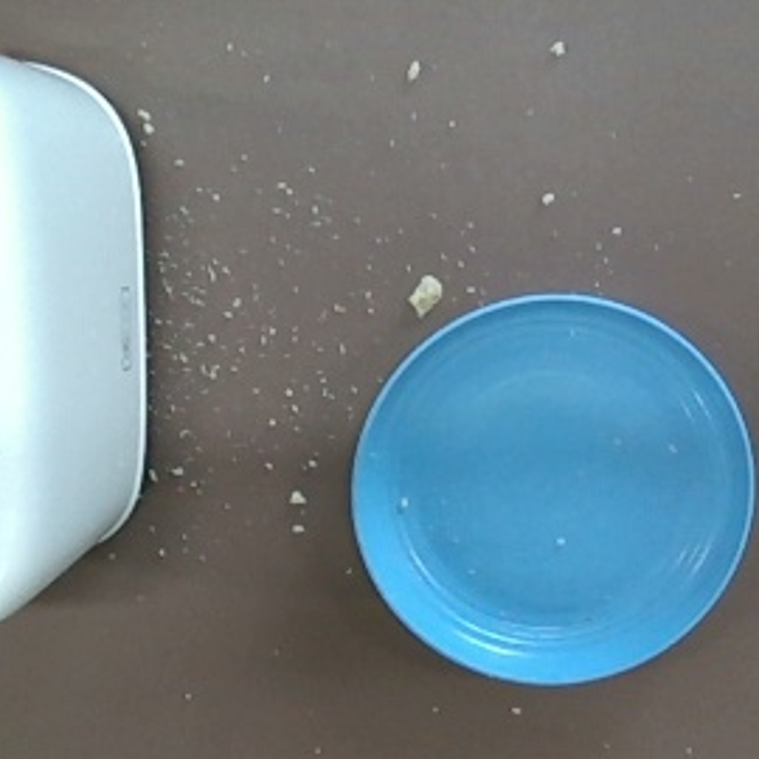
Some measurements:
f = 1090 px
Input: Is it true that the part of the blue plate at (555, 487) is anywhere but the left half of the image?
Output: Yes
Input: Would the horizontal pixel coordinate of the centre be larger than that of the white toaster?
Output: Yes
